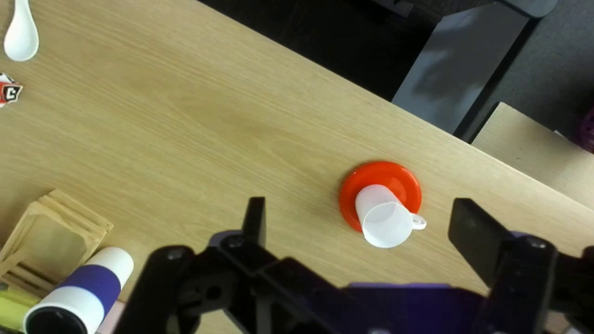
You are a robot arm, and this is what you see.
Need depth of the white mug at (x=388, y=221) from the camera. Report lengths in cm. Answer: It's roughly 48.9cm from the lens.
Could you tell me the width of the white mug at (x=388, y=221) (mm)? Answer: 97mm or so.
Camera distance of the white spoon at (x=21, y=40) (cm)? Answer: Depth: 48.3cm.
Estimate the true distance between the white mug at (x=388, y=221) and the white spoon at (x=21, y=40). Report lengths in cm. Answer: Somewhere around 58.2cm.
